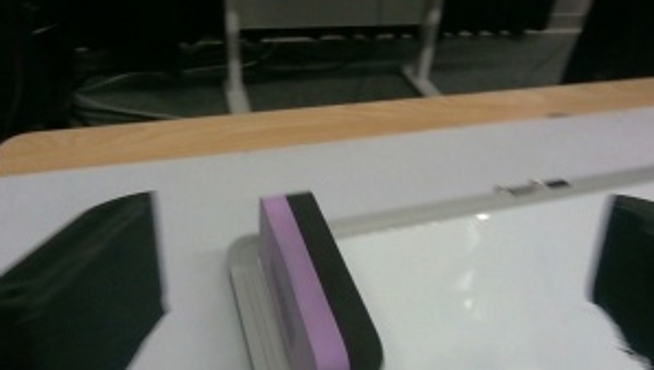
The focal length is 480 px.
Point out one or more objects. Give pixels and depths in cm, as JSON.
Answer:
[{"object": "eraser", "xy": [320, 305], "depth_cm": 19.3}]

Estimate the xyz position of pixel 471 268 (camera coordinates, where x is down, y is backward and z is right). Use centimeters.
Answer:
(5.1, -28.6, 8.8)

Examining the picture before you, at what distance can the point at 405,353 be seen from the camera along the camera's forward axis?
0.235 meters

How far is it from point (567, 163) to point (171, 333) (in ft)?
1.110

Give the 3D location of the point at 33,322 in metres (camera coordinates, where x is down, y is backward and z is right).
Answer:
(0.018, -0.061, -0.038)

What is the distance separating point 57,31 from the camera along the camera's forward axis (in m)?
1.570

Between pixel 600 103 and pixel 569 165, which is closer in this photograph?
pixel 569 165

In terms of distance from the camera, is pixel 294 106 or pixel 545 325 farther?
pixel 294 106

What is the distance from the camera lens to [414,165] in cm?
38.2

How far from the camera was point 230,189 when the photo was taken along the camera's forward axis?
13.51 inches

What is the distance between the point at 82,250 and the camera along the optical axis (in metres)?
0.075

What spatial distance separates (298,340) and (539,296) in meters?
0.154

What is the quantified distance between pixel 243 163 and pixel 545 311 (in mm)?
233

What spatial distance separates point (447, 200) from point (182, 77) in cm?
168.3

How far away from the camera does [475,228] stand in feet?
1.030

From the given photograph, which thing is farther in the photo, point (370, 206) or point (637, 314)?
point (370, 206)

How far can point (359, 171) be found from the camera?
1.213 ft

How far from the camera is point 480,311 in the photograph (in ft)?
0.851
